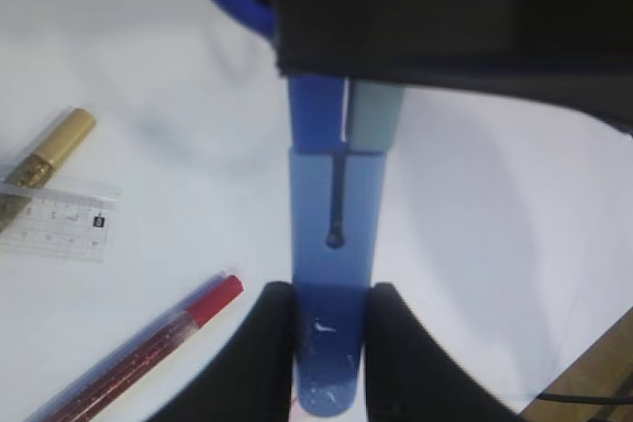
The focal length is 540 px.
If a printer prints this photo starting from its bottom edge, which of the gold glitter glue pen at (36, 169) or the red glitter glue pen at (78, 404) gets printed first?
The red glitter glue pen.

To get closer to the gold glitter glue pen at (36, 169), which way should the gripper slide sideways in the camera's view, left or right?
Left.

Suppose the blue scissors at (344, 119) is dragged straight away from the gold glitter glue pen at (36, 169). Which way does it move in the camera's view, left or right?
Right.

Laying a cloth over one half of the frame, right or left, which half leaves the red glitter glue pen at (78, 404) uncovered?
Right.

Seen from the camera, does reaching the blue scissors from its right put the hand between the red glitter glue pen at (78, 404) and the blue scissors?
No.

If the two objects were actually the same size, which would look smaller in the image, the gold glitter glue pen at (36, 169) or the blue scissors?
The gold glitter glue pen.

